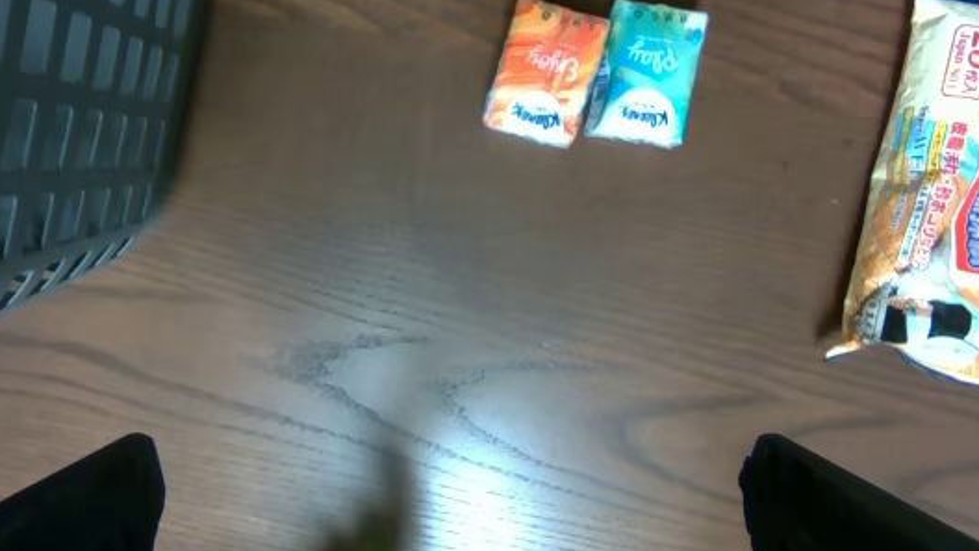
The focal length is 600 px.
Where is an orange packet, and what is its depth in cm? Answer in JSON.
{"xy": [555, 45], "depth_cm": 33.0}
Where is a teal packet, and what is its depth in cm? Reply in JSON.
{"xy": [646, 78], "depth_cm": 32.5}
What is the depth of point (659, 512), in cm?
39.4
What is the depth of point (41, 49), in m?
0.21
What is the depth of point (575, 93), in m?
0.33
